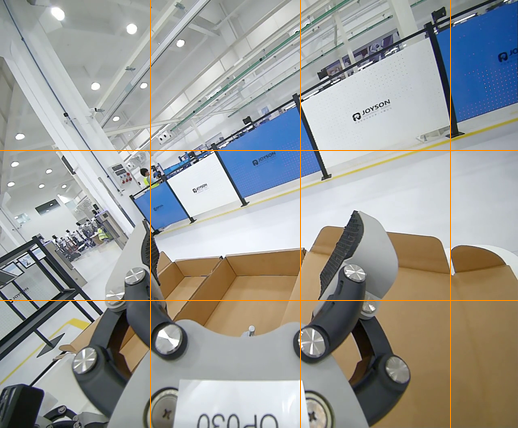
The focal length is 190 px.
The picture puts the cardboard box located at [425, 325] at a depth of 0.22m.
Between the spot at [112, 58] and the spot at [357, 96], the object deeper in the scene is the spot at [112, 58].
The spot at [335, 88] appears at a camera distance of 2.15m.
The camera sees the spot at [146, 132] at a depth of 4.74m.
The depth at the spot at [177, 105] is 4.82m.
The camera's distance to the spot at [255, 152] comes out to 2.63m.
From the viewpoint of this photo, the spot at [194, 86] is 4.65m away.
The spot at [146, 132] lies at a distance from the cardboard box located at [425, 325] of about 5.74m.
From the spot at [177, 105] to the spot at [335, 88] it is 4.10m.
